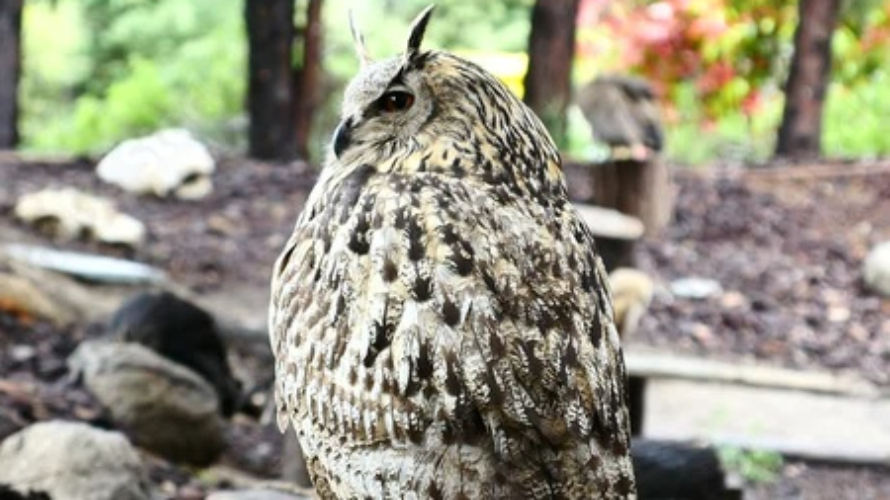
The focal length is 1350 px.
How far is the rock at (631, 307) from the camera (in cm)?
611.7
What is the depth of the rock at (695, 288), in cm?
852.3
